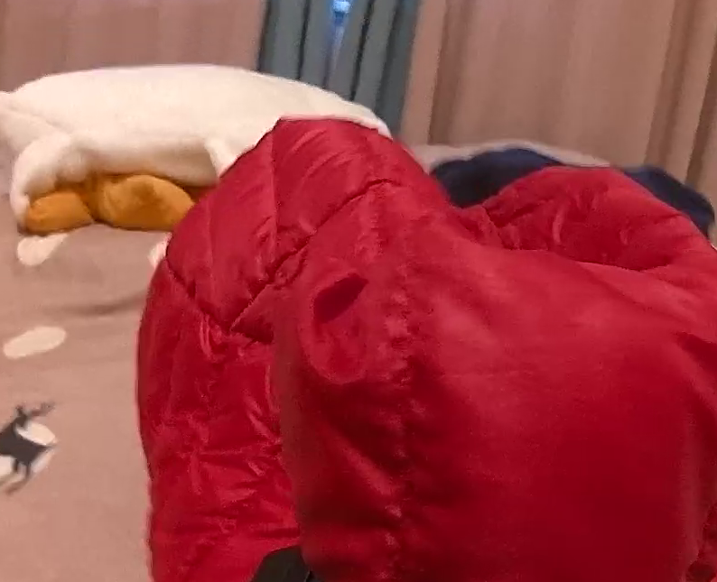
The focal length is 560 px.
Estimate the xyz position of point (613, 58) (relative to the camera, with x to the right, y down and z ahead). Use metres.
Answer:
(0.586, -0.592, 1.180)

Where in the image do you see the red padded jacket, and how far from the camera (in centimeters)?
(479, 413), 5.6 centimeters

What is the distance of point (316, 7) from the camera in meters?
1.19

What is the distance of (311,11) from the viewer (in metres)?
1.20

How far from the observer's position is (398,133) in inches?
50.65

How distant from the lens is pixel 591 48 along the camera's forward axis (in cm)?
117.7

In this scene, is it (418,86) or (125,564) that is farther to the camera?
(418,86)

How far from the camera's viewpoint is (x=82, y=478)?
316 millimetres

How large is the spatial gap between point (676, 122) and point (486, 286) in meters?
1.49

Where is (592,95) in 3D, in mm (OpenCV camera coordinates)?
(543, -495, 1219)

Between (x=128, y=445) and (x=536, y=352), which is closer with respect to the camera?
(x=536, y=352)

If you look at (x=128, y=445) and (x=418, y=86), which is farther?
(x=418, y=86)

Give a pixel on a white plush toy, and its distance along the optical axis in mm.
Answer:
(155, 123), 603 mm

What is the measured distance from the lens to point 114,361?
0.45m

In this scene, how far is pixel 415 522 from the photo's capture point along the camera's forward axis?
6.0 cm

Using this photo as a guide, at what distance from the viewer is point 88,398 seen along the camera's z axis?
1.307 feet

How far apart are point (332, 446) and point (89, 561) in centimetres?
27.0

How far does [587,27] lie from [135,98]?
3.431ft

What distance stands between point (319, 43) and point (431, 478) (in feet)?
4.29
